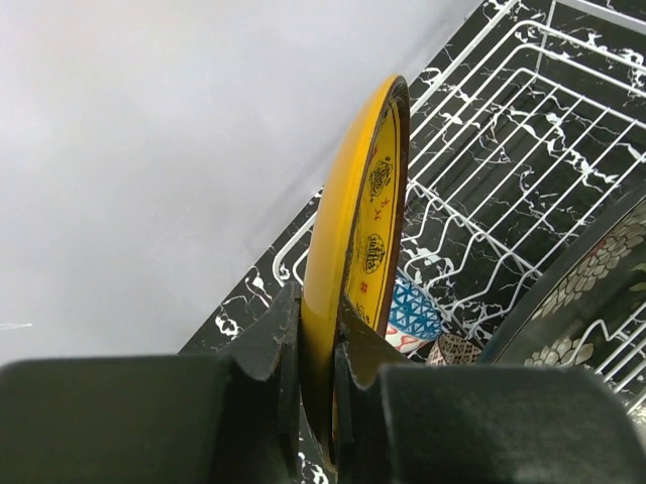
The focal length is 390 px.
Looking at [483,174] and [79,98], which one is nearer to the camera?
[79,98]

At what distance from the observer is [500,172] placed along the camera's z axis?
47.2 centimetres

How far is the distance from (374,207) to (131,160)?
0.24 m

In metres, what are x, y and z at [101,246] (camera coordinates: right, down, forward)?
(-0.212, 0.001, 0.371)

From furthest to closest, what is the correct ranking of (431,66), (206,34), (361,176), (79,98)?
(431,66) > (206,34) > (79,98) > (361,176)

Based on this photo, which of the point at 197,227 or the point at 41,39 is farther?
the point at 197,227

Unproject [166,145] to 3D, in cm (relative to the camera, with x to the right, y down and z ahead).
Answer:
(-14.2, -9.0, 35.1)

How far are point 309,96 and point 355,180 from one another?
37.1cm

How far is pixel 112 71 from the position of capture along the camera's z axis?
11.08 inches

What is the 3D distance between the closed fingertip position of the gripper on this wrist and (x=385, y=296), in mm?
87

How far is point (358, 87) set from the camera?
485mm

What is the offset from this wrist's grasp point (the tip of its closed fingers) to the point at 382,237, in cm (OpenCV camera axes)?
(3.4, -2.4, 7.2)

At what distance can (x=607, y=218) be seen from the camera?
271 mm

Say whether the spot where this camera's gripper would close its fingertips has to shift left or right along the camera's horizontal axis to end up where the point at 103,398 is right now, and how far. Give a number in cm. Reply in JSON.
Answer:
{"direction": "left", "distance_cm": 1.6}

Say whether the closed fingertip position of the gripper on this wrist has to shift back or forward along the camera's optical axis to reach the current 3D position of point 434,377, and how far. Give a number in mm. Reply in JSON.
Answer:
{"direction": "back", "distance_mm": 111}

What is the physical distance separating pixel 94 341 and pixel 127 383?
489 millimetres

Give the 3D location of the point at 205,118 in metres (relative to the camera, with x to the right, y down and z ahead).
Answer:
(-0.110, -0.117, 0.361)

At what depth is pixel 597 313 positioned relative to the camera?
352mm

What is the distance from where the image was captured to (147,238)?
40.4 centimetres

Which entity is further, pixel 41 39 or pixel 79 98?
pixel 79 98

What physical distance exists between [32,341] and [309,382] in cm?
40.7

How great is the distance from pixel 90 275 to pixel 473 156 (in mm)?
452

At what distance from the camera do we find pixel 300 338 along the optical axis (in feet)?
0.34

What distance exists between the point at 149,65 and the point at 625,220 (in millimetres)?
361

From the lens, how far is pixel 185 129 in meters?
0.35

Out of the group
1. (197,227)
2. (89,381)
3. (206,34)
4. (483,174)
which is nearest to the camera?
(89,381)

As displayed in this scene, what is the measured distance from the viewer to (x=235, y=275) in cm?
55.8
